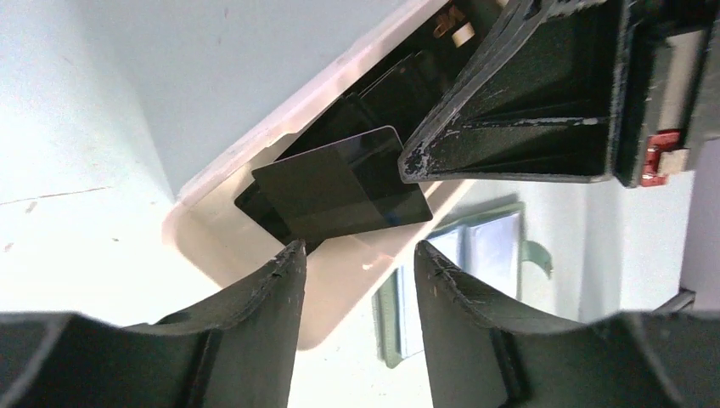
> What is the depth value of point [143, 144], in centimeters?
Roughly 17.9 centimeters from the viewpoint.
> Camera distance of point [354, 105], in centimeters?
Around 20.7 centimeters.
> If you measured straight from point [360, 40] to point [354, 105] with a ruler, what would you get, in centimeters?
It's about 5.1 centimeters.
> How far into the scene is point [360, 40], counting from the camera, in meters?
Close to 0.228 meters.
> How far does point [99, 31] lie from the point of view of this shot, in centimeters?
Somewhere near 16.3 centimeters.
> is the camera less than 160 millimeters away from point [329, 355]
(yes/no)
No
